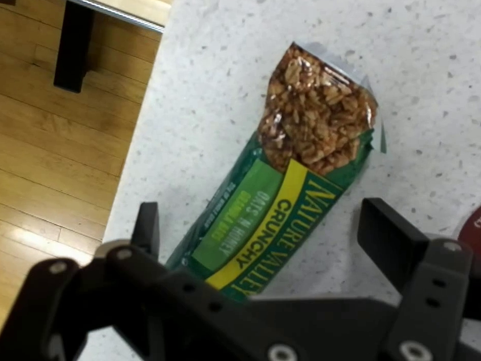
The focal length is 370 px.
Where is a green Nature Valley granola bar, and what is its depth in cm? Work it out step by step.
Position in the image: (300, 162)
Opposite edges: (238, 158), (329, 209)
Apparent size = √((329 - 238)² + (209 - 158)²) = 104 px
Actual size ≈ 4.1 cm
Distance from the camera = focal length × actual size / apparent size = 370 × 4.1 / 104 = 14.6 cm
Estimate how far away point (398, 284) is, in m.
0.131
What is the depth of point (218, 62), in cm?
15.6
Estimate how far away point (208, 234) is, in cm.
15.7
